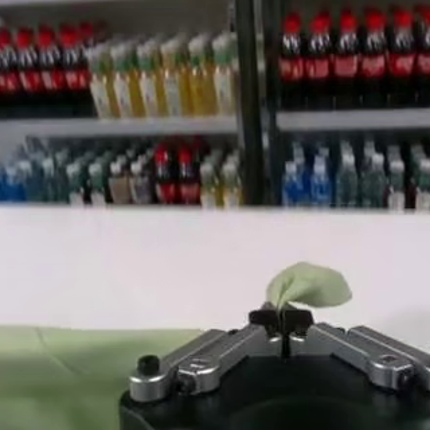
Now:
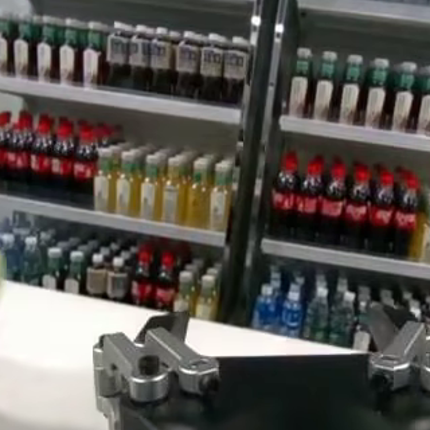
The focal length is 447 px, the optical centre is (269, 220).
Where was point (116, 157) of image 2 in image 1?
[106, 57]
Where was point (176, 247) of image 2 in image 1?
[192, 143]
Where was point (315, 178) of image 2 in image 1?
[322, 35]
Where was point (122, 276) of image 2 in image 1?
[144, 180]
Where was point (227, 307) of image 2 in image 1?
[256, 190]
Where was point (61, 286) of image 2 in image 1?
[88, 201]
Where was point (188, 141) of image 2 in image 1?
[178, 23]
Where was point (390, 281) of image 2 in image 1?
[420, 135]
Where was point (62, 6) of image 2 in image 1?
out of view
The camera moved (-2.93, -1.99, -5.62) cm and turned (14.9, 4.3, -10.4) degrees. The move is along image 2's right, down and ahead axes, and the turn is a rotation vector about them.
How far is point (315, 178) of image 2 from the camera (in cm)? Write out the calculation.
Match in image 1: (322, 35)
Lens distortion: small
Without the rotation = (322, 35) rotated by (-14.9, -4.3, 10.4) degrees = (306, 169)
Shift in x = 306 − 315 = -9 px, too small to triangulate
Estimated depth ≈ 131.1 cm
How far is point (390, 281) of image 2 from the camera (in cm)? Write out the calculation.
Match in image 1: (420, 135)
Lens distortion: small
Without the rotation = (420, 135) rotated by (-14.9, -4.3, 10.4) degrees = (385, 277)
Shift in x = 385 − 390 = -5 px, too small to triangulate
Estimated depth ≈ 153.0 cm
